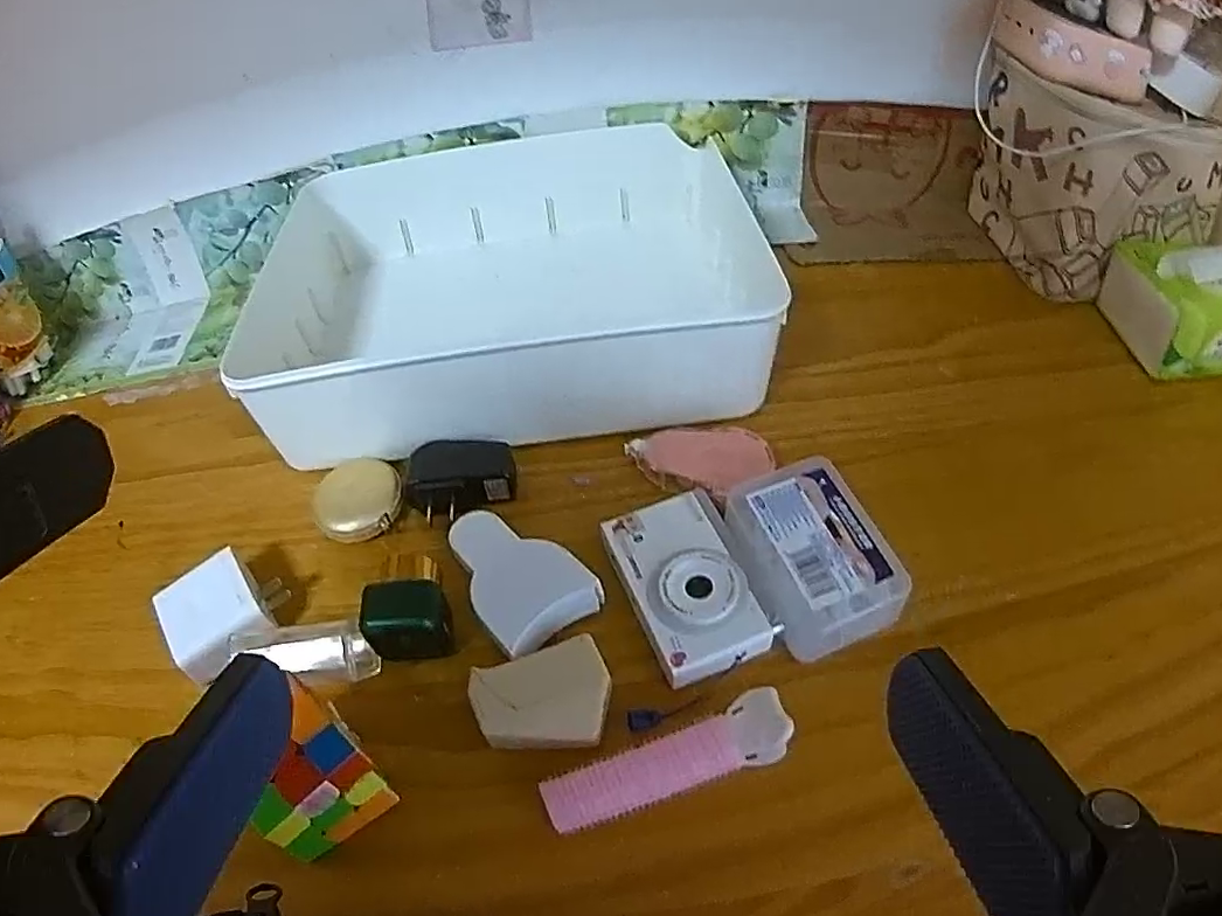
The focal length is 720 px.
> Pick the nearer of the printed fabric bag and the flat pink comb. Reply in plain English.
Should be the flat pink comb.
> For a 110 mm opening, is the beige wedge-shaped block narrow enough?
yep
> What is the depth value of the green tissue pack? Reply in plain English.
Its depth is about 369 mm.
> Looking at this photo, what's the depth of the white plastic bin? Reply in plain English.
It's 380 mm away.
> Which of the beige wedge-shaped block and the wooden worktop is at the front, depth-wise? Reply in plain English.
The beige wedge-shaped block, it seems.
